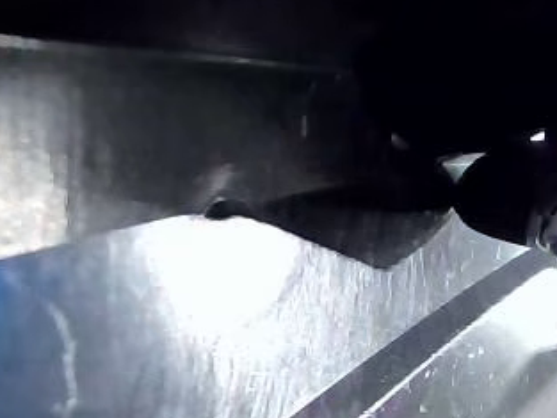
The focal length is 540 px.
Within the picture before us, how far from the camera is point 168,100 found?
0.08 m

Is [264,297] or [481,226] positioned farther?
[481,226]

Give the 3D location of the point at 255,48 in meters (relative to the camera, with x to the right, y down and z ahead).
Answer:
(-0.003, -0.024, 0.086)

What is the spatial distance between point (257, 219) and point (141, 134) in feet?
0.07

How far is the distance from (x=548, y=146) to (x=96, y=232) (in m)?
0.07

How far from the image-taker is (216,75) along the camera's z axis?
82 millimetres

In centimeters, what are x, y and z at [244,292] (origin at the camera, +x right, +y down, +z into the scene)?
(-0.5, 1.2, 8.2)

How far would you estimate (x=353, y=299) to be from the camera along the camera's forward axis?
0.317 feet

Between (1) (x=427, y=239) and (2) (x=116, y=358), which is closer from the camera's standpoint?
(2) (x=116, y=358)

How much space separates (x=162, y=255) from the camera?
0.08 m

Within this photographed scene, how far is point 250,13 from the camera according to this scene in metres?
0.08

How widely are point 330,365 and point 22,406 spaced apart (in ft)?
0.14

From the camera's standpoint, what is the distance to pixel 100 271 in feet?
0.23

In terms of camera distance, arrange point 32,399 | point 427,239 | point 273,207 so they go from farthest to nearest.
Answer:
point 427,239, point 273,207, point 32,399

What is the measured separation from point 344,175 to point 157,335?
4.5 centimetres

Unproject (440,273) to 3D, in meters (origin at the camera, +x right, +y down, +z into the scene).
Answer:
(0.036, 0.015, 0.117)

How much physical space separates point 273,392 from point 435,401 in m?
0.04

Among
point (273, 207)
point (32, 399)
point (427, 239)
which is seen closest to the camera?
point (32, 399)

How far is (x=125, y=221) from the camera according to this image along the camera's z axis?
74 mm

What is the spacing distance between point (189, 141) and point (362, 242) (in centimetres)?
3.8

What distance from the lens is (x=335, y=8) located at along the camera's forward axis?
8.9 cm

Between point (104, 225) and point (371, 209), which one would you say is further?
point (371, 209)

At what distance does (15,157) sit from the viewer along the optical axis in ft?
0.23
